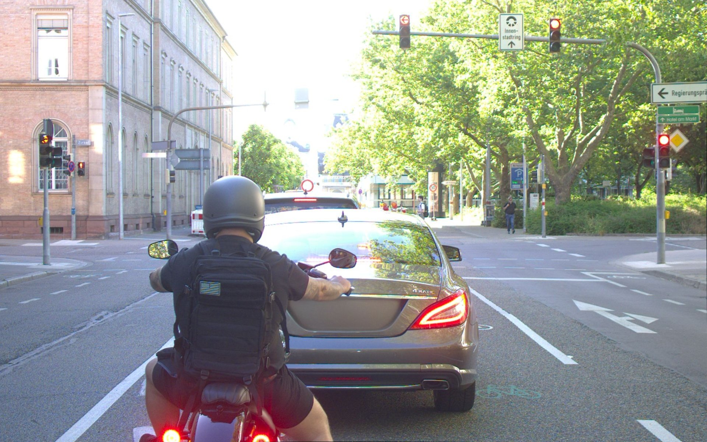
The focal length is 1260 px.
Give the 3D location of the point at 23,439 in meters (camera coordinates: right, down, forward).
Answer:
(-2.14, 1.45, 8.25)

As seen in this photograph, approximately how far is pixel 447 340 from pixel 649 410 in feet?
7.30

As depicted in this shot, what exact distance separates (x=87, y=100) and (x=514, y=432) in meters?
42.0

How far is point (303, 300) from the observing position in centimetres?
511

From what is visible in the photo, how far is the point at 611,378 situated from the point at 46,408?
484 centimetres

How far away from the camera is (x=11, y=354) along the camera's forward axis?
42.3 ft

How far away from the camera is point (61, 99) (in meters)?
48.4

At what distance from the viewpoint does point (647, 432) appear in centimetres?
846

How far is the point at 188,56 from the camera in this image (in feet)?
222

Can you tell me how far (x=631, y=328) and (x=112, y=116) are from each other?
117 ft

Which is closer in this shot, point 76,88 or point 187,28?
point 76,88

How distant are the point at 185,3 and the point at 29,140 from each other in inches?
799

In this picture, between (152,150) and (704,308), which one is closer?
(704,308)

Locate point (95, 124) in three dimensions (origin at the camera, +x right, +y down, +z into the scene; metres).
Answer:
(-9.78, -3.50, 48.33)

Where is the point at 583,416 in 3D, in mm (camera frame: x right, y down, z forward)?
(1653, 1409, 8968)

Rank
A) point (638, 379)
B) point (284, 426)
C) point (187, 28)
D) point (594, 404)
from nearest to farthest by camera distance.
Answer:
point (284, 426), point (594, 404), point (638, 379), point (187, 28)

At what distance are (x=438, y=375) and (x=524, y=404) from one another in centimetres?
183

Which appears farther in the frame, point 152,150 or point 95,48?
point 152,150

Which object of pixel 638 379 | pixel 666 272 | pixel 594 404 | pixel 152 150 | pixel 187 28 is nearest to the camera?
pixel 594 404

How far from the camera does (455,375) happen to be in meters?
7.92

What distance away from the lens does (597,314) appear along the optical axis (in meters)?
17.2

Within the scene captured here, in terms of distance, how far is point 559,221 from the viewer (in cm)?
5552

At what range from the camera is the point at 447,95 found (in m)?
70.3
